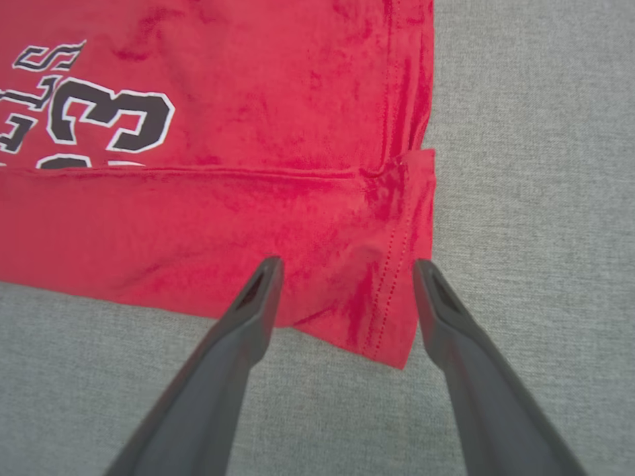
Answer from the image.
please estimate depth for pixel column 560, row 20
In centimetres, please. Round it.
16cm
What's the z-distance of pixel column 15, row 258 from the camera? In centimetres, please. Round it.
17cm
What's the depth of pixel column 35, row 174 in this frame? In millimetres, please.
177mm
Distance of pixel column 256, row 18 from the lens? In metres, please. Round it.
0.18m
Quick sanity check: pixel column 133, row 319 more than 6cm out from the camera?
Yep
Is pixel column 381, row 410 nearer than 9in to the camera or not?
Yep
